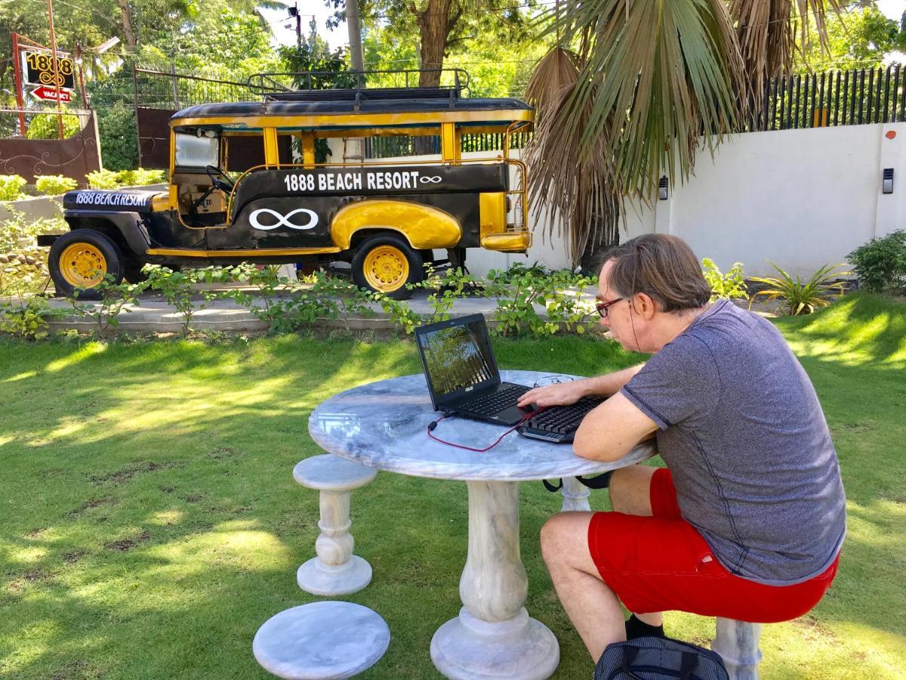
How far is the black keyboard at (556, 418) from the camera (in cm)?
229.5
